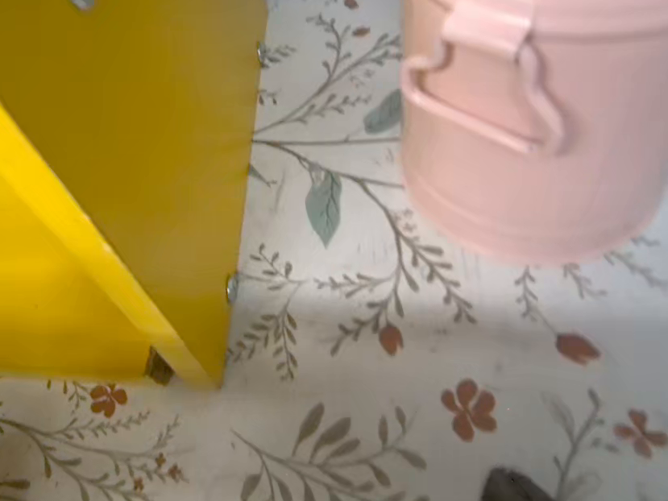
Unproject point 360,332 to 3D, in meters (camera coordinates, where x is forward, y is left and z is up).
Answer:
(0.203, -0.007, -0.026)

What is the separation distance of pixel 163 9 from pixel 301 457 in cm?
13.9

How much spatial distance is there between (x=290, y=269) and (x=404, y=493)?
0.081 m

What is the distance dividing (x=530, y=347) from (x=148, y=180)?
0.438 ft

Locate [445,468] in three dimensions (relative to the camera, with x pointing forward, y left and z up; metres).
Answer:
(0.182, -0.031, -0.061)

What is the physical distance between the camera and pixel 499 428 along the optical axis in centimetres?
18.6

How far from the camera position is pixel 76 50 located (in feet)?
0.338

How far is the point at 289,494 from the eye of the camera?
181 millimetres

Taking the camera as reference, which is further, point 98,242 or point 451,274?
point 451,274

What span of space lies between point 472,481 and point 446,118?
102mm

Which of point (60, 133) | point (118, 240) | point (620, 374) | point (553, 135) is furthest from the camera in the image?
point (620, 374)

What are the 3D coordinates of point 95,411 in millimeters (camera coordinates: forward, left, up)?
(197, 91, -57)

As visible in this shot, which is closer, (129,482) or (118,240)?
(118,240)

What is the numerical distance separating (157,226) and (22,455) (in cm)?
11.4

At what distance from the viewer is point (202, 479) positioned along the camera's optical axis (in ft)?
0.603

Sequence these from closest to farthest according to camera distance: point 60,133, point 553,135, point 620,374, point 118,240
point 60,133, point 118,240, point 553,135, point 620,374

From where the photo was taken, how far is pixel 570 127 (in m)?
0.164

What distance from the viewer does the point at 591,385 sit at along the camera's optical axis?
0.190 m

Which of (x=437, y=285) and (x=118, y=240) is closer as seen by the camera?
(x=118, y=240)

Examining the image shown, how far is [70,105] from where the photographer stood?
102mm

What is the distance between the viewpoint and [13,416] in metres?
0.198

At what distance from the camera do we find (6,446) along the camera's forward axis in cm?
19.3

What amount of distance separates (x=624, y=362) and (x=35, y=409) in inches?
8.07
